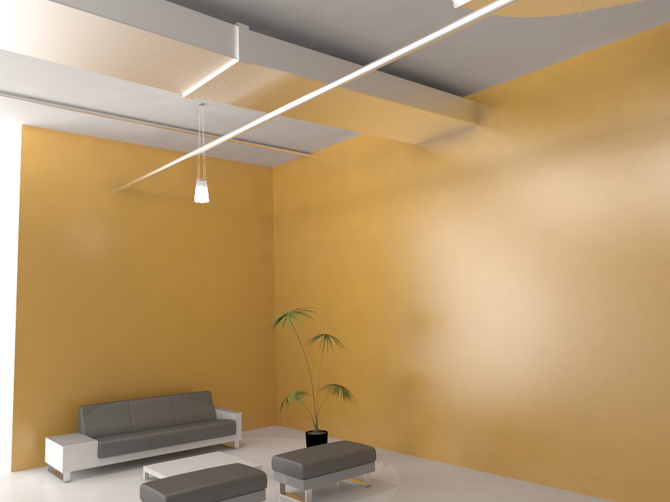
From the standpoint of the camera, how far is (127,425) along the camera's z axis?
25.6 ft

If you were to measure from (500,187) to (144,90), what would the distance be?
4.27m

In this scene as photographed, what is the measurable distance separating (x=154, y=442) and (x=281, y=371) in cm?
286

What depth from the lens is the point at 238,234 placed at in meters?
9.78

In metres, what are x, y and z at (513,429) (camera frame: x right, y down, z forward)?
(1.99, 1.99, 6.46)

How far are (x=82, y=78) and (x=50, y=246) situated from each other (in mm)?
2617

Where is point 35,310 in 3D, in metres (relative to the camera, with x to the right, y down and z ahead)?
(-3.95, 0.78, 7.65)

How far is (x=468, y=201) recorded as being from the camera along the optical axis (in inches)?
278

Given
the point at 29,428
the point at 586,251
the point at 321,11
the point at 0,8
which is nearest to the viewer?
the point at 0,8

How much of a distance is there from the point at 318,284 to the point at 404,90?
3.90 metres

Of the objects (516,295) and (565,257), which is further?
(516,295)

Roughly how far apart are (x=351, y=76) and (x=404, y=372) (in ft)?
14.3

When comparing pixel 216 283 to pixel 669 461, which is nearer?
pixel 669 461

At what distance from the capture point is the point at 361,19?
5218 mm

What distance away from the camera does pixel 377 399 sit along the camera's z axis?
809cm

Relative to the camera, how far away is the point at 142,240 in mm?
8683

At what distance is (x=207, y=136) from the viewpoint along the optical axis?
833 centimetres

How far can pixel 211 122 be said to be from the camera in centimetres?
789

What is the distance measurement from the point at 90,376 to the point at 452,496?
510 cm

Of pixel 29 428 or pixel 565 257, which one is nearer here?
pixel 565 257

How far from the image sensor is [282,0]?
4.87 meters

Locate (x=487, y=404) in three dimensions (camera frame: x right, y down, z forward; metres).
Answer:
(1.77, 1.79, 6.73)

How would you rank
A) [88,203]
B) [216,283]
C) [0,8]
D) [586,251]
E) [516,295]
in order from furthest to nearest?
[216,283], [88,203], [516,295], [586,251], [0,8]
